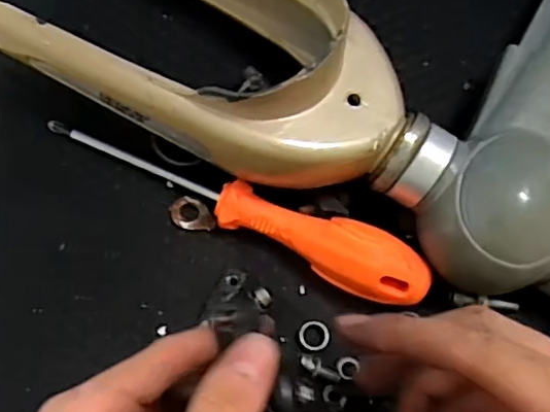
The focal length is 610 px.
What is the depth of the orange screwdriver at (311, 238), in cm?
29.7
